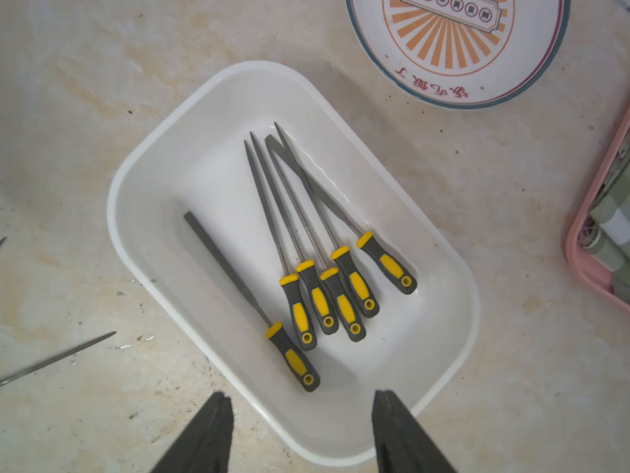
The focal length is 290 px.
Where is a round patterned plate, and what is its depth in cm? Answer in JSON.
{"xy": [453, 30], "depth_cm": 25.5}
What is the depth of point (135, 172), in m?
0.19
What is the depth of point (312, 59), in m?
0.26
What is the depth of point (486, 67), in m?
0.25
